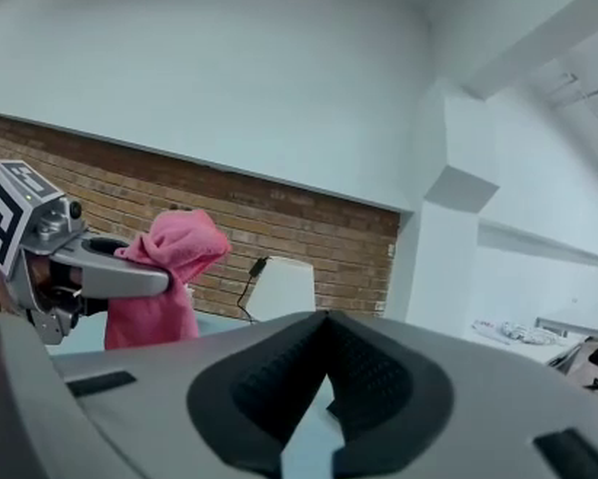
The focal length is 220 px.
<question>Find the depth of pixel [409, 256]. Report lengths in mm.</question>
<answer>Looks like 987 mm.</answer>
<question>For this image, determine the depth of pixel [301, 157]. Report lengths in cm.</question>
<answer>It's about 88.8 cm away.</answer>
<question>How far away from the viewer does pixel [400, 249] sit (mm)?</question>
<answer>Around 1062 mm.</answer>
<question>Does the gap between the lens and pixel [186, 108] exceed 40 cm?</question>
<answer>yes</answer>
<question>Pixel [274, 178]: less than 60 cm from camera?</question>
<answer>no</answer>
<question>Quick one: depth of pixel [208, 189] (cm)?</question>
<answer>97.4 cm from the camera.</answer>
